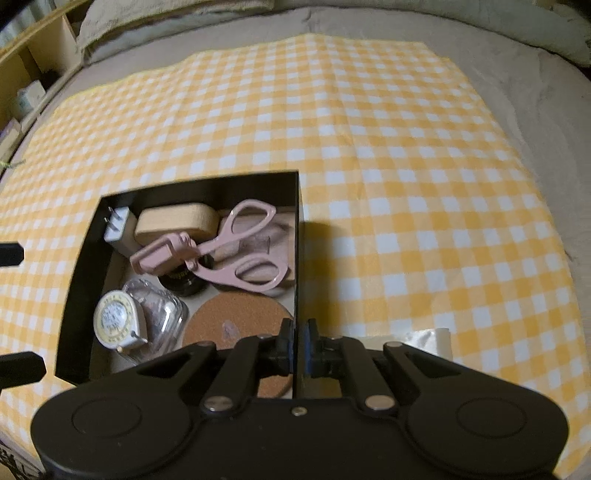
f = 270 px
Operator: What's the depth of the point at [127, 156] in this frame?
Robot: around 335 millimetres
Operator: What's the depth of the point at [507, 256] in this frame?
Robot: around 221 millimetres
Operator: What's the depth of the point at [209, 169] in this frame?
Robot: around 296 millimetres
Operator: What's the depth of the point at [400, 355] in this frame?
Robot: around 80 millimetres
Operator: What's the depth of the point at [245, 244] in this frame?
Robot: around 230 millimetres
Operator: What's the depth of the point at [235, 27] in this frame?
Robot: around 546 millimetres
